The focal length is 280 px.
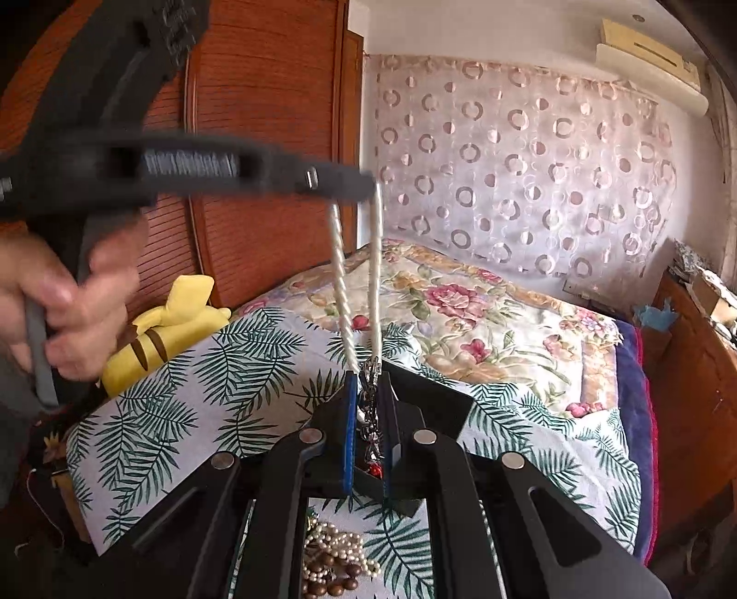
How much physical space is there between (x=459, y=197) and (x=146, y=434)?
6.802ft

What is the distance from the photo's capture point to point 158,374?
34.1 cm

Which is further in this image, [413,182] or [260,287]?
[413,182]

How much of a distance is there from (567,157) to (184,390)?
2.08 m

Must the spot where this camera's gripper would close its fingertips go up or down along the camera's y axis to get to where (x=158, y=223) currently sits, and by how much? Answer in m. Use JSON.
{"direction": "up", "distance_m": 0.304}

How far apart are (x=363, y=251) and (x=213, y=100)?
1.00 m

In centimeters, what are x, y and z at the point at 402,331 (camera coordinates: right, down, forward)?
(10.1, 6.0, 80.4)

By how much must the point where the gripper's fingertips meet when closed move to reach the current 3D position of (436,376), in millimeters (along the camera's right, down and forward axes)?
(183, 137, 593)

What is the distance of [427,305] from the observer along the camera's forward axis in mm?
1047

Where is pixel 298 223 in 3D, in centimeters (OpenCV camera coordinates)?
(-29.6, -37.4, 115.4)

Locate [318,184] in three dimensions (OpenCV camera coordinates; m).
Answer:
(-0.020, -0.051, 0.105)

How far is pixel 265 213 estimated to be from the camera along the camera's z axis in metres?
0.99

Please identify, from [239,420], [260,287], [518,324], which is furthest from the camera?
[260,287]

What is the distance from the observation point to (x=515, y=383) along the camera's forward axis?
0.71 m

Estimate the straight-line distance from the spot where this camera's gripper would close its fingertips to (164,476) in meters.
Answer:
0.28

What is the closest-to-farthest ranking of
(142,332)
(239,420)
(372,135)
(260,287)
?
1. (239,420)
2. (142,332)
3. (260,287)
4. (372,135)

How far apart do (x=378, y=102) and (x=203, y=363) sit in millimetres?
2221

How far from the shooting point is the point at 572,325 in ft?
3.13

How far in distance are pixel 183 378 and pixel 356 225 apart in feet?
7.23

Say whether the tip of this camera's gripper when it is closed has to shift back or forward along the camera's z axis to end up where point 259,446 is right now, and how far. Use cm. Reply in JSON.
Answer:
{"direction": "forward", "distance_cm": 14.3}

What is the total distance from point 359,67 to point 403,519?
8.110 ft

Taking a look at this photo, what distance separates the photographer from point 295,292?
98.2 centimetres

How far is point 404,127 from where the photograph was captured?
1780mm

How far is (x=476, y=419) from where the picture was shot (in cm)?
30.8

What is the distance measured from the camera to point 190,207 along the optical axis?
2.357 ft

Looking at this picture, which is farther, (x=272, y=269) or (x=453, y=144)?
(x=453, y=144)

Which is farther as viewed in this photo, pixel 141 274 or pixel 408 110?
pixel 408 110
